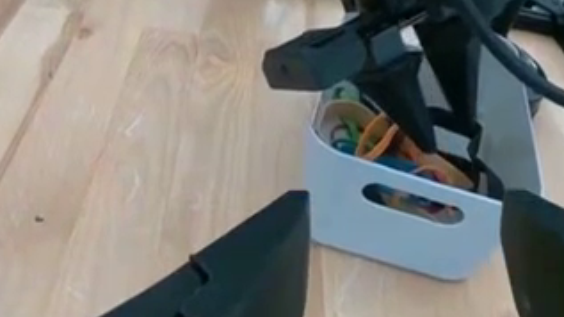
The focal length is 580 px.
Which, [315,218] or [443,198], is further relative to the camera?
[315,218]

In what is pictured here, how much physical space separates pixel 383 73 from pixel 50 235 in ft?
0.66

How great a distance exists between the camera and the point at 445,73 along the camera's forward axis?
36.3 centimetres

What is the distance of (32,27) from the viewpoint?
455mm

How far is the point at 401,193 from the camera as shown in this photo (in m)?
0.33

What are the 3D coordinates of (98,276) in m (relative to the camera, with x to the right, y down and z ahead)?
(-0.094, 0.061, 0.316)

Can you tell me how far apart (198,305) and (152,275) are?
0.27 meters

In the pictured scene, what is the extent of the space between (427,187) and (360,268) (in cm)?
7.8

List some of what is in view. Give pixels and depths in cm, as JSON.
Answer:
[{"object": "bin", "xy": [399, 209], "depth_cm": 32.6}]

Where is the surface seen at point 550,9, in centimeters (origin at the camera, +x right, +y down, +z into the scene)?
(31.3, -17.2, 62.7)

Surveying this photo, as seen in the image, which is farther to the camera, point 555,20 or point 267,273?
point 555,20

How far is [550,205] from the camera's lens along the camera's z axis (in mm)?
93

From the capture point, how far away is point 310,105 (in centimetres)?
45.2

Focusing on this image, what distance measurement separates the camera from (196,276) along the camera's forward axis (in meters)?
0.07

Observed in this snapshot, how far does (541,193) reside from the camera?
30.8 cm

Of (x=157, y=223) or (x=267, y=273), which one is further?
(x=157, y=223)

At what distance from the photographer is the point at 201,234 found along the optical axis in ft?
1.14

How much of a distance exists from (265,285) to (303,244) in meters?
0.02
